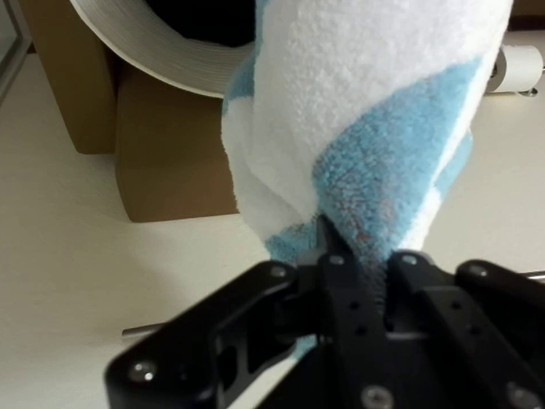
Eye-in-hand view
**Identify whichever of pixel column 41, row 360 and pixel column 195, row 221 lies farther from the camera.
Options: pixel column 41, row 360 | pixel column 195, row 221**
pixel column 195, row 221

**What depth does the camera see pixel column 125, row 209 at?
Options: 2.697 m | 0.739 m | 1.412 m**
0.739 m

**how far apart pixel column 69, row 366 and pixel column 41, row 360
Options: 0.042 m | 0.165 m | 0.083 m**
0.042 m

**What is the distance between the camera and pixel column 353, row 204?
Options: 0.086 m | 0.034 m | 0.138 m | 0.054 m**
0.138 m

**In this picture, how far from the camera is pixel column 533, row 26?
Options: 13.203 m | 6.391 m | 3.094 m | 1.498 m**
1.498 m

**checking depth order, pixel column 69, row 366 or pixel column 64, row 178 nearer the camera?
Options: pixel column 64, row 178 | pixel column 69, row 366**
pixel column 69, row 366

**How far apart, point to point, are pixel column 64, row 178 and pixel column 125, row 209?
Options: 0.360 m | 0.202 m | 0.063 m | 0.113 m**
0.202 m

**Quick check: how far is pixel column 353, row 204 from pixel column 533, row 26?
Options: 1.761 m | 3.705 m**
1.761 m

